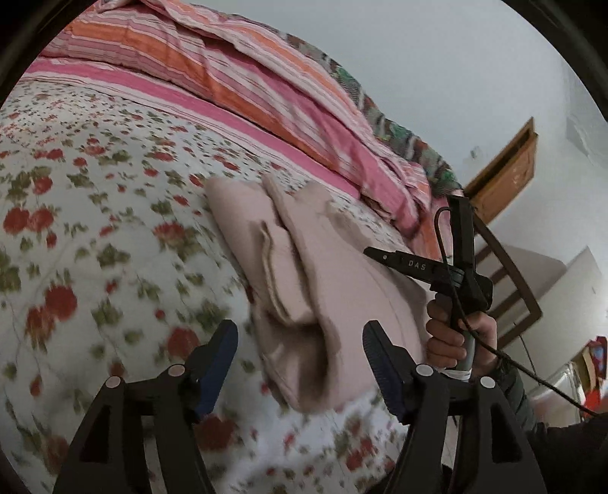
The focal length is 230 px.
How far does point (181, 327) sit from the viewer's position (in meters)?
0.108

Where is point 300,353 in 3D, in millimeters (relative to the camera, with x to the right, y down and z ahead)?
(0, 53, 131)

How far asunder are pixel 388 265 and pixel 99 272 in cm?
27.5

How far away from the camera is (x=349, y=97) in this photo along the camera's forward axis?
50.1cm

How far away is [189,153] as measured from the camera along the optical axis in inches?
8.77

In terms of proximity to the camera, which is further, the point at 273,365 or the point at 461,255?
the point at 461,255

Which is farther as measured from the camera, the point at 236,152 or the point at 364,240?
the point at 364,240

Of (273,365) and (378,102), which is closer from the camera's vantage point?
(273,365)

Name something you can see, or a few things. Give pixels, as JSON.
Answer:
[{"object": "floral sheet", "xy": [95, 213]}]

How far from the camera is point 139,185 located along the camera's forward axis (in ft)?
0.466

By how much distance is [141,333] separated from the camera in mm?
90

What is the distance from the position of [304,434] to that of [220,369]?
0.086m

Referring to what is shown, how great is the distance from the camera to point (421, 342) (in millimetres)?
245

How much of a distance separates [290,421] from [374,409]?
0.102m

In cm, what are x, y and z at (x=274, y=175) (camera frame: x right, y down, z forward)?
(-4.1, -14.3, 35.6)

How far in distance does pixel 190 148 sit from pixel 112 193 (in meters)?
0.145

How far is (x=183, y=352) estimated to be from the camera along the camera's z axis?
0.331 feet

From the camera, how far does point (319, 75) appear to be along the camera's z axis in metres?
0.387
